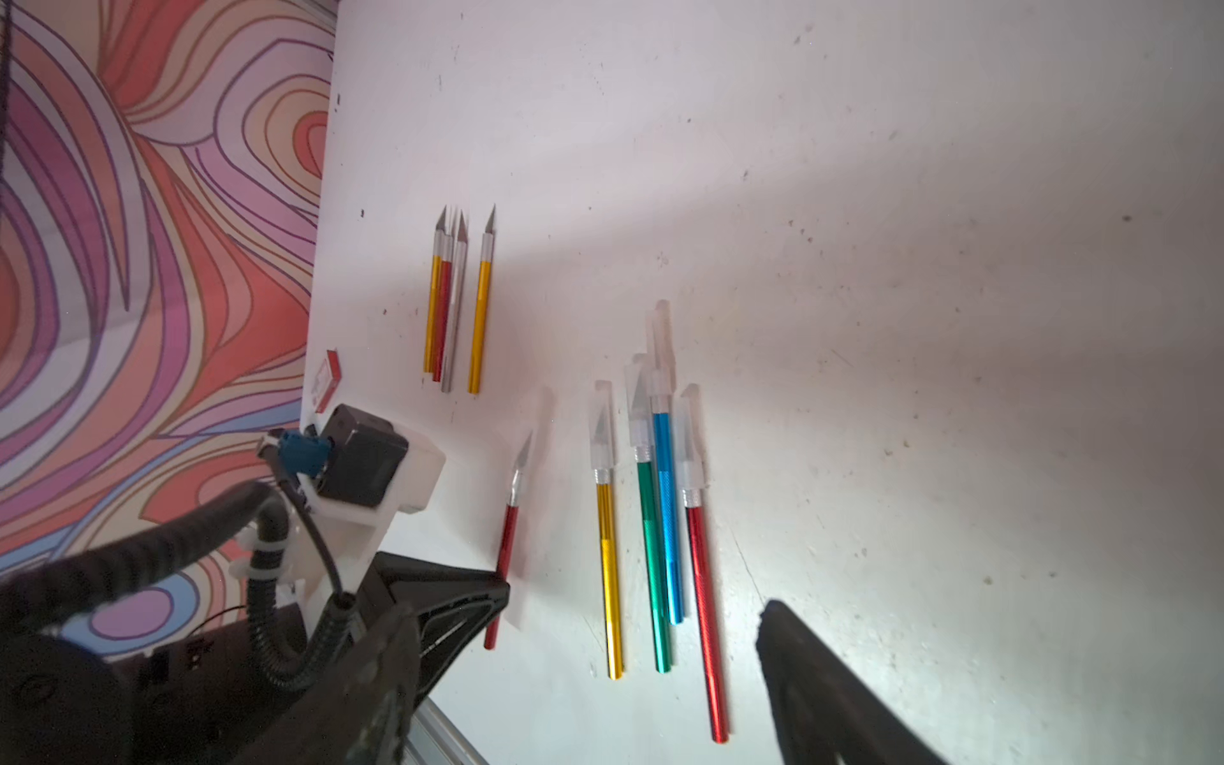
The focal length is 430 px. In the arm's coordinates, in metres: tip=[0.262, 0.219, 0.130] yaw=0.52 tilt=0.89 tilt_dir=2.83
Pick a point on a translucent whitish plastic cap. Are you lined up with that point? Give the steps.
Translucent whitish plastic cap: at (690, 473)
Where the gripper would land if it went straight down: (770, 542)
Offset right in the picture: about -0.032 m
Offset up in the picture: about 0.026 m
Picture right, in the arm's axes = (cos(yaw), sin(yaw)) = (cos(0.52), sin(0.52)) = (0.868, 0.497)
Picture up, in the arm's axes = (-sin(yaw), cos(yaw)) = (-0.497, 0.868)
Move = offset right * picture right + offset up * picture up = -0.032 * (0.868, 0.497) + 0.026 * (-0.497, 0.868) = (-0.041, 0.007) m
New position = tip + move = (0.262, 0.219) + (-0.041, 0.007) = (0.221, 0.226) m
Distance to move = sqrt((-0.041)^2 + 0.007^2) = 0.042 m
Lined up (within 0.02 m)? 0.042 >= 0.02, so no
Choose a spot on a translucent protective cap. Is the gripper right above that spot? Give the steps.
Translucent protective cap: at (601, 400)
Where the gripper would land if it went straight down: (770, 542)
Offset right in the picture: about -0.090 m
Offset up in the picture: about 0.063 m
Picture right, in the arm's axes = (cos(yaw), sin(yaw)) = (cos(0.52), sin(0.52)) = (0.868, 0.497)
Picture up, in the arm's axes = (-sin(yaw), cos(yaw)) = (-0.497, 0.868)
Move = offset right * picture right + offset up * picture up = -0.090 * (0.868, 0.497) + 0.063 * (-0.497, 0.868) = (-0.109, 0.010) m
New position = tip + move = (0.262, 0.219) + (-0.109, 0.010) = (0.153, 0.229) m
Distance to move = sqrt((-0.109)^2 + 0.010^2) = 0.109 m
Lined up (within 0.02 m)? 0.109 >= 0.02, so no
